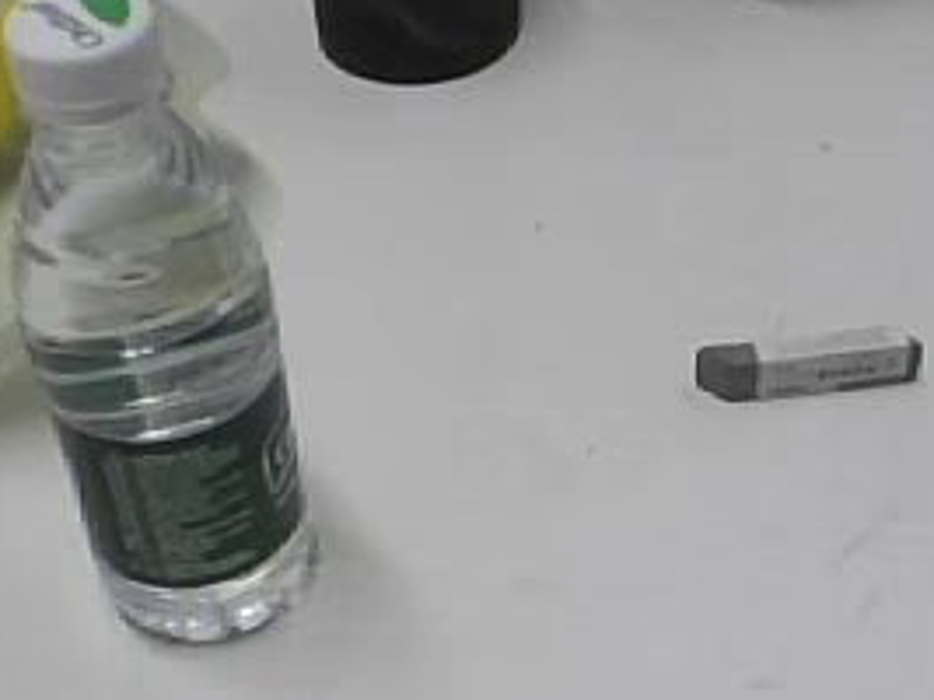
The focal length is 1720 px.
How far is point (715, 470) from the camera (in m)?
0.487
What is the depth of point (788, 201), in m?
0.569
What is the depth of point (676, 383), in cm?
51.2
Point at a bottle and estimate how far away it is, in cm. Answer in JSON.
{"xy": [162, 351], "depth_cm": 38.0}
